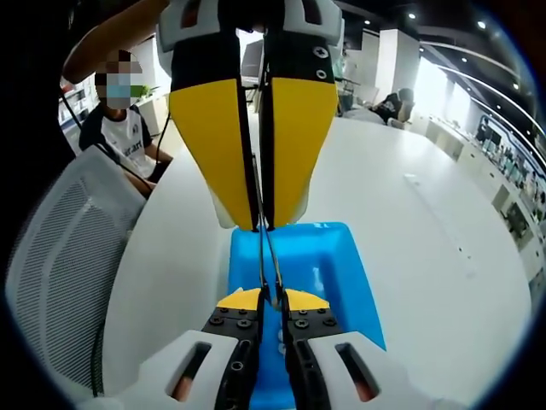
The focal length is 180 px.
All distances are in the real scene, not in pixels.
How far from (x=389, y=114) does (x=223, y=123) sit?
7.542 feet

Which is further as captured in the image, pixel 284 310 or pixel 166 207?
pixel 166 207

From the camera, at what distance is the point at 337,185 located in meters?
0.32

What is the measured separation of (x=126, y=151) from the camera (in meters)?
0.58

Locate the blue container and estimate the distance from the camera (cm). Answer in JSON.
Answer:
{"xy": [334, 273], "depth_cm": 18.8}

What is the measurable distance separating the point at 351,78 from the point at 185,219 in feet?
6.46

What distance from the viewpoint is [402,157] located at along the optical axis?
1.460ft

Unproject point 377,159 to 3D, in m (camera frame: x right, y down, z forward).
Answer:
(0.274, -0.131, 0.412)

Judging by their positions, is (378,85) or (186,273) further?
(378,85)

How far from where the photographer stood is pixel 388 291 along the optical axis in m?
0.17

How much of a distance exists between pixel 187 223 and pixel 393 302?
0.991 ft

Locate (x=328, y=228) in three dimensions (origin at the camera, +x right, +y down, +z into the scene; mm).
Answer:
(56, 21, 184)

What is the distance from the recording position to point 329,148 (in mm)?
435

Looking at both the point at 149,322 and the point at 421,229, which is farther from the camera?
the point at 421,229

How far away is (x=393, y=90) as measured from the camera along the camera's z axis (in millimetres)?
2411

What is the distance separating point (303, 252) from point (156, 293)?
187 millimetres

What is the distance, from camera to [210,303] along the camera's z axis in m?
0.17

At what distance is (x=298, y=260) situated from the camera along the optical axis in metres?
0.20
